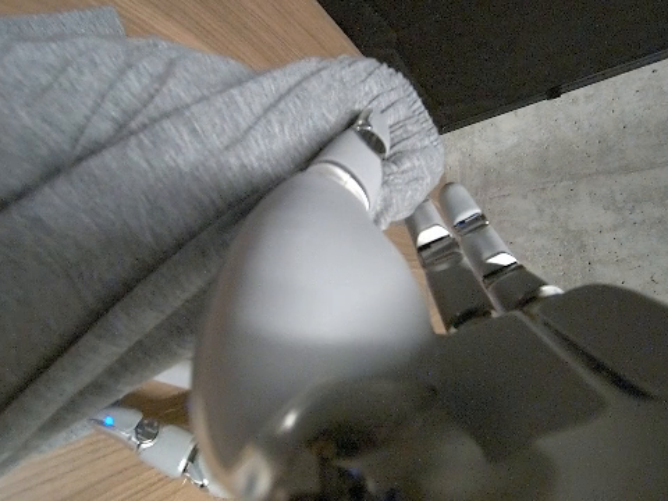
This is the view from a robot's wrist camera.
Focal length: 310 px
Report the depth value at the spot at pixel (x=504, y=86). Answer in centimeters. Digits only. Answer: 69.6
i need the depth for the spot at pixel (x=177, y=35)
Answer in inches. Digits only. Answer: 10.3
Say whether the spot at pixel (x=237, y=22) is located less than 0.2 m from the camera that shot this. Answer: no
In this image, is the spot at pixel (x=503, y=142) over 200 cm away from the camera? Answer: no
